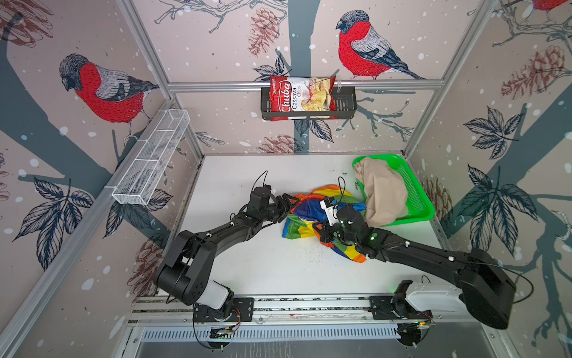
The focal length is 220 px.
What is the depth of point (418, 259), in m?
0.51
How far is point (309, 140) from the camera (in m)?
1.24
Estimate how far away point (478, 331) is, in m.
0.72
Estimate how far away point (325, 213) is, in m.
0.74
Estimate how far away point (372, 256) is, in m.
0.60
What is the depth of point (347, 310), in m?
0.76
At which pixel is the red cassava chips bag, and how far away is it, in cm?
(299, 100), 91.1 cm
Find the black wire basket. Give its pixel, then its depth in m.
(344, 99), 0.980 m
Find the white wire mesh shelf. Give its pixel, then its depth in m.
(151, 154), 0.810 m
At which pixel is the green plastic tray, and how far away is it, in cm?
(419, 207), 96.4 cm
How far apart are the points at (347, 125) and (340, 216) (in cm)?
66.7
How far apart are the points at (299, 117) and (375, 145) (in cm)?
56.7
